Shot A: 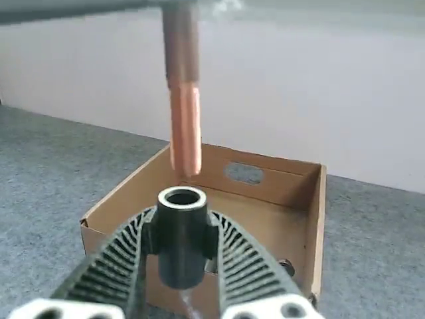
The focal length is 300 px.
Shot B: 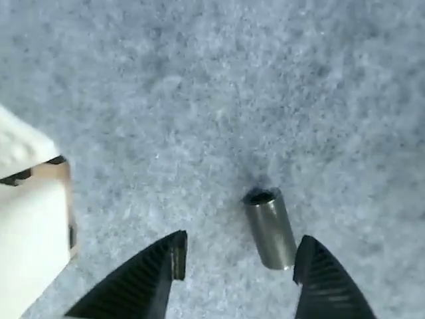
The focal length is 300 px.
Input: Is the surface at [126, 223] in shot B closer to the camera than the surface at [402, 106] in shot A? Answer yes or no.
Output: Yes.
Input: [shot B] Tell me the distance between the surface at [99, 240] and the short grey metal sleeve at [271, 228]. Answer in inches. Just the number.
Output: 3.7
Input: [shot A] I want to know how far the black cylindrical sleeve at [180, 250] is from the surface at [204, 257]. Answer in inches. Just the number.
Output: 0.4
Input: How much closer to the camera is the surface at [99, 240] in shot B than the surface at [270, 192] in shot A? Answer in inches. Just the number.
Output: 8.1
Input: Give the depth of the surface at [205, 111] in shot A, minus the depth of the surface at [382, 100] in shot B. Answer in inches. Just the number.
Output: 13.9
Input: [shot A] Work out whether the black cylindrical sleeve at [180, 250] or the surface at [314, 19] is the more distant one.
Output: surface at [314, 19]
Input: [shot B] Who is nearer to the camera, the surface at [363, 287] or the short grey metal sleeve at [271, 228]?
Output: short grey metal sleeve at [271, 228]
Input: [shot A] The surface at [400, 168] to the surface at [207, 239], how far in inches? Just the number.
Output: 15.3
